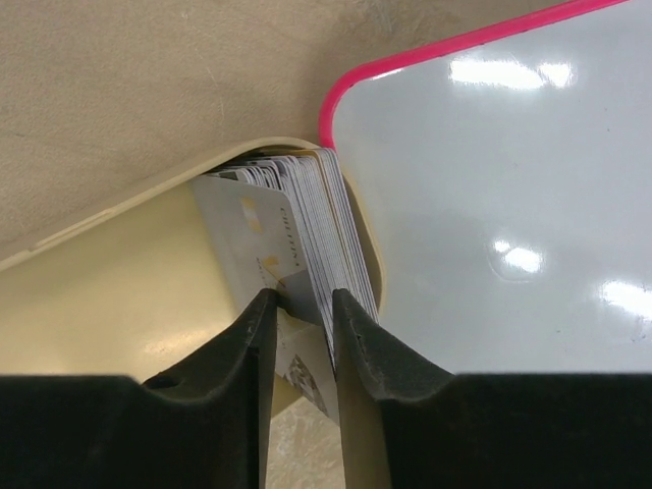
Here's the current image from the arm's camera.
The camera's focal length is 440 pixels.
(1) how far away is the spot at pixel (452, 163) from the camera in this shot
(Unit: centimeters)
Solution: 19.8 cm
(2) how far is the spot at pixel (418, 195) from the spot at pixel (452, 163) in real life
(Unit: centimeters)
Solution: 2.0 cm
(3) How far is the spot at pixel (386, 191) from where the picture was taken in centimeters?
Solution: 20.5 cm
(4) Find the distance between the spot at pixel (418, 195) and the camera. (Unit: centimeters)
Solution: 20.4 cm
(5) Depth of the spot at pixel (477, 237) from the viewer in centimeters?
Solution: 20.5 cm
